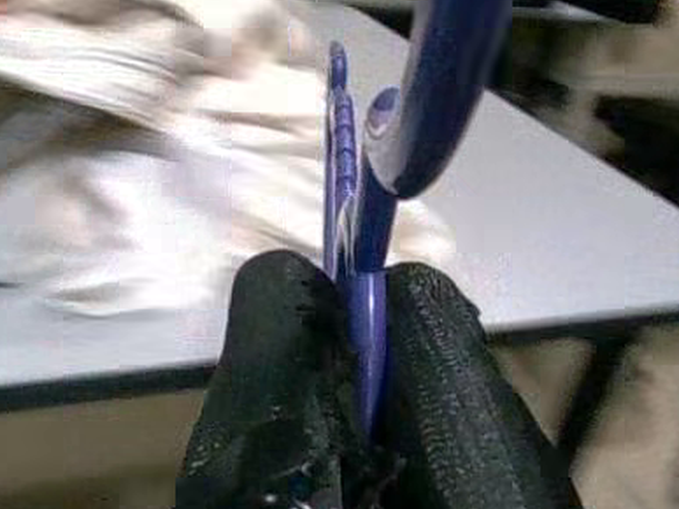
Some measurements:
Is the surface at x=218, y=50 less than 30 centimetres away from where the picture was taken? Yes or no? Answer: no
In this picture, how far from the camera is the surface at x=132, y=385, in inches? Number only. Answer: 10.7
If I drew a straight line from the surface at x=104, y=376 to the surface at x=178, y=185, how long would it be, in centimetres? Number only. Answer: 11.1
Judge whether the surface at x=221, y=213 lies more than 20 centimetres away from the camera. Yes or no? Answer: yes
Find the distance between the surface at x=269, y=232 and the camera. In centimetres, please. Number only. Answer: 34.7
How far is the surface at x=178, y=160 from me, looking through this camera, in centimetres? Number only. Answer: 35.1
